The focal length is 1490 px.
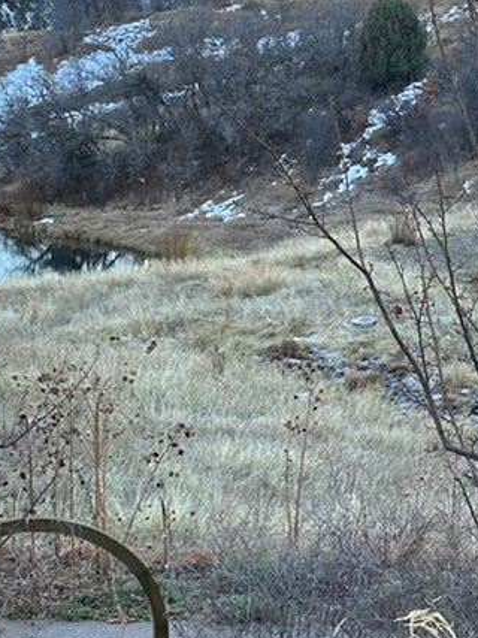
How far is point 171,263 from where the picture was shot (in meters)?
30.1

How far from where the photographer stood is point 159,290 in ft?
88.2

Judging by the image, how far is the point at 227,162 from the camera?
45.9 m

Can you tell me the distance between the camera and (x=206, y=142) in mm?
47338

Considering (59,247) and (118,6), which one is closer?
(59,247)

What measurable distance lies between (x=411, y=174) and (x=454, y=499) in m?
27.6

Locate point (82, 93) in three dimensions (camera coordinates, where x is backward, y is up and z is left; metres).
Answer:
(-53.28, 7.91, 5.50)

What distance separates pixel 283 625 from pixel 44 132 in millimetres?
43716

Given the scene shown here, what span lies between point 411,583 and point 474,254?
17.6 m

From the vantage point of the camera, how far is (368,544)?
890cm

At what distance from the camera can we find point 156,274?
2841 centimetres

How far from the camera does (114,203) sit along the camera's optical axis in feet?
153

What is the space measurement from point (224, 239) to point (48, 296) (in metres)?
10.5

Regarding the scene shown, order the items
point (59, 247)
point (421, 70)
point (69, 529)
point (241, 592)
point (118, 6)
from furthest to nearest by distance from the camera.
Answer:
point (118, 6), point (421, 70), point (59, 247), point (241, 592), point (69, 529)

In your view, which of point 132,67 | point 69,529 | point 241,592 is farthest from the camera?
point 132,67

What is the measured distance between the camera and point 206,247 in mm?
35658

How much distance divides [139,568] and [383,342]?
16.1 metres

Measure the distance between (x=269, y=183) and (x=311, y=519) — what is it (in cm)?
3267

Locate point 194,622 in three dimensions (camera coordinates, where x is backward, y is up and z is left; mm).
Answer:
(-8657, -1783, 260)

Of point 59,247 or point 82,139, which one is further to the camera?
point 82,139

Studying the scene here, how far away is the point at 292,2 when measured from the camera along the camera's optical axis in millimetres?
61344

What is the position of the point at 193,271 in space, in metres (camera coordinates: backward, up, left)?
(-28.39, 0.90, 0.86)

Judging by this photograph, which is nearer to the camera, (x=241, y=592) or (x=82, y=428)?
(x=241, y=592)
